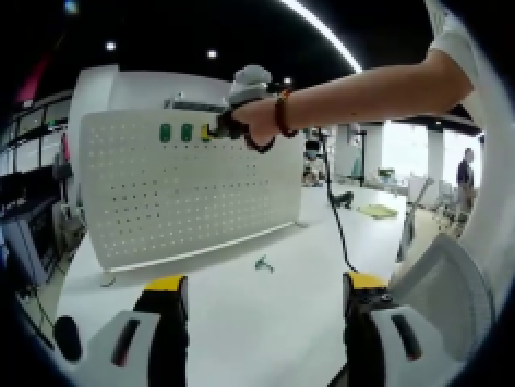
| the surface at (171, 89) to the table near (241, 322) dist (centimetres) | 309 |
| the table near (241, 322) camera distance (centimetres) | 23 |
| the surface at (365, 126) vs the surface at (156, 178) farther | surface at (365, 126) |
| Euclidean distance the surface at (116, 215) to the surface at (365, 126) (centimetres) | 639 |
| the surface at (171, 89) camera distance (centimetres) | 210 |
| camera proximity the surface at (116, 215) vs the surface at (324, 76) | surface at (116, 215) |
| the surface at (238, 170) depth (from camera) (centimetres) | 47 |
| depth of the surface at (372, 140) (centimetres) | 460 |
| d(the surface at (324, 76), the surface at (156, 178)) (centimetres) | 393 |
